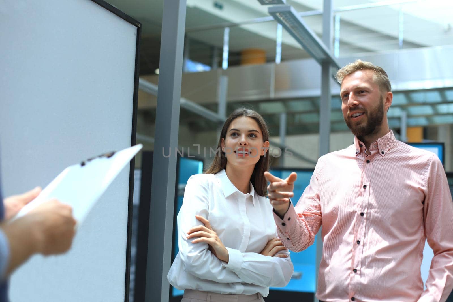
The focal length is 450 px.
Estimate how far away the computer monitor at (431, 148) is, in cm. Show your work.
Edges: (407, 142), (444, 164)
Actual size ≈ 39.0 cm
Apparent size = √((444 - 407)² + (164 - 142)²) = 43 px
Distance = focal length · actual size / apparent size = 450 · 39.0 / 43 = 408.1 cm
